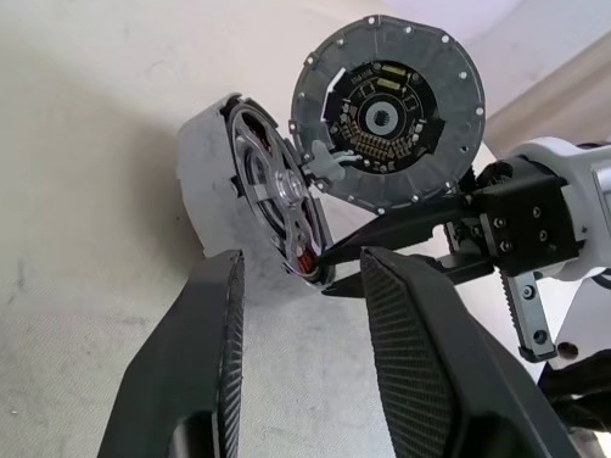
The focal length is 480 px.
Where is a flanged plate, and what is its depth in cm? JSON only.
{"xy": [390, 113], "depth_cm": 20.5}
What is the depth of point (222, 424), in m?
0.061
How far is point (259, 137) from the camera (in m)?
0.203
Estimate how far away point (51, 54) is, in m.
0.223
